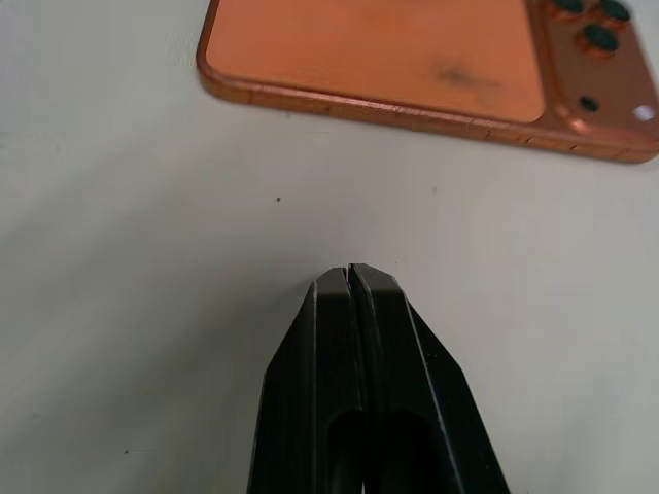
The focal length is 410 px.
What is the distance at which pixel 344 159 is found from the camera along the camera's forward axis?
0.119 m

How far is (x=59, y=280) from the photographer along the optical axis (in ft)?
0.316

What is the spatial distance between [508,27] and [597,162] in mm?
56

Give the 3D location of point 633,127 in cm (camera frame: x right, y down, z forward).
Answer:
(10.0, -3.9, 13.0)

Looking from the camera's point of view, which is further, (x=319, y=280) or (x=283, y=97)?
(x=283, y=97)

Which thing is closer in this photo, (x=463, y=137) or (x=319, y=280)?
(x=319, y=280)

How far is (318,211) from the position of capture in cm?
11.2

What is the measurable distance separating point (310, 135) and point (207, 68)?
0.113ft

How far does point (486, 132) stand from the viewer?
12.6cm

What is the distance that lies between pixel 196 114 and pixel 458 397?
10.1cm

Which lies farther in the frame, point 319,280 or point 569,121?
point 569,121

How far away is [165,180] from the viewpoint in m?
0.109

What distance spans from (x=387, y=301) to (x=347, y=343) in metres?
0.012

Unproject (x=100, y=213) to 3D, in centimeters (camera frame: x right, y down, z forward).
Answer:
(-5.7, -0.8, 10.4)

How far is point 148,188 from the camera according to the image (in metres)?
0.108

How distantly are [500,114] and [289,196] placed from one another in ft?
0.231

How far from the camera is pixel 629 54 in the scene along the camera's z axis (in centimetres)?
14.4

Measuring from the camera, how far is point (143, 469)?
83 mm

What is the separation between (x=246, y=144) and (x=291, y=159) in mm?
14

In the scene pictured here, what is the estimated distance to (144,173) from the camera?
0.358 ft

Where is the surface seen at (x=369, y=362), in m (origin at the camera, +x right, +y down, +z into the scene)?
(0.007, 0.018, 0.062)
